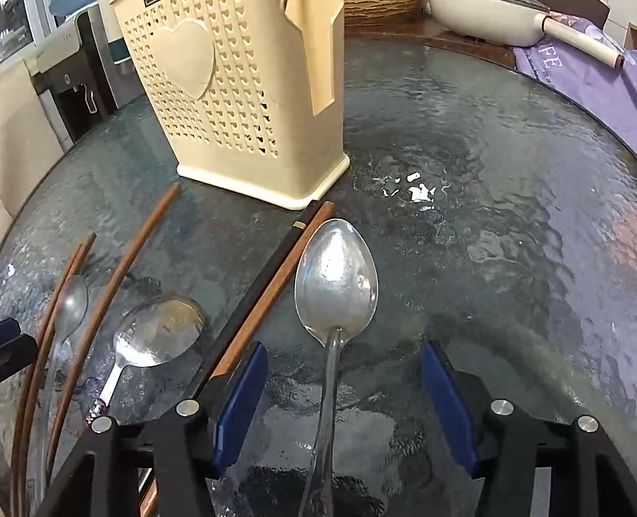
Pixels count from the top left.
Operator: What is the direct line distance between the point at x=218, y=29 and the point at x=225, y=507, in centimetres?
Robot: around 20.8 centimetres
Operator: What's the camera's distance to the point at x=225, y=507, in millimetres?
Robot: around 93 millimetres
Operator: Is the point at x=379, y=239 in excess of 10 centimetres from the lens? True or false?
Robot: true
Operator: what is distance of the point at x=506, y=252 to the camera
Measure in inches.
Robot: around 6.1 inches
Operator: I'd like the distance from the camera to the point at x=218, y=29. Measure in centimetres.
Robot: around 11.4 centimetres
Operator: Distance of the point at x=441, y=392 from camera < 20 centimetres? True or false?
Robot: true
